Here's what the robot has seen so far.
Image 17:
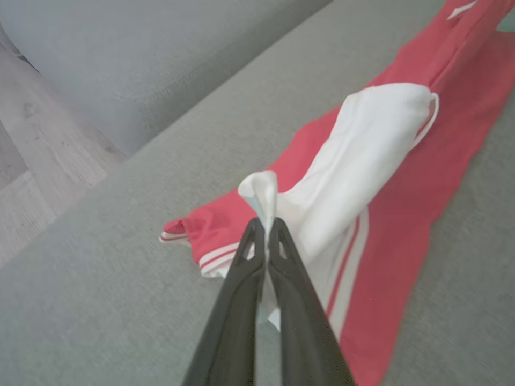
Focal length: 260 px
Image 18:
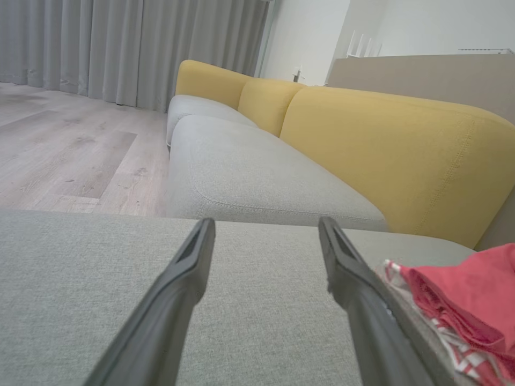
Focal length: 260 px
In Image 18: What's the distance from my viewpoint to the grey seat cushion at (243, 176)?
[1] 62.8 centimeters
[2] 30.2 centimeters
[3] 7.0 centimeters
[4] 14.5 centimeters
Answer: [1] 62.8 centimeters
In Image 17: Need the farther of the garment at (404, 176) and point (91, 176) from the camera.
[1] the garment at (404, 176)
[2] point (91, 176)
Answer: [2] point (91, 176)
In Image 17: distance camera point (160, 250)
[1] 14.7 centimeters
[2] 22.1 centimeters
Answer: [2] 22.1 centimeters
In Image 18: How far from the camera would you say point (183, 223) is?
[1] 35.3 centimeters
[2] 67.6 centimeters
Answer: [1] 35.3 centimeters
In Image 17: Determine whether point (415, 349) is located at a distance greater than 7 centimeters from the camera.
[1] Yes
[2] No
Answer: [1] Yes
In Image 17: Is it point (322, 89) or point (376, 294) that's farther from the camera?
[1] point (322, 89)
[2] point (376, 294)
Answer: [1] point (322, 89)
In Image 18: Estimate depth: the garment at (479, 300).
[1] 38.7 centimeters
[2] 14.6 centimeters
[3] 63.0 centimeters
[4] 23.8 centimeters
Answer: [4] 23.8 centimeters
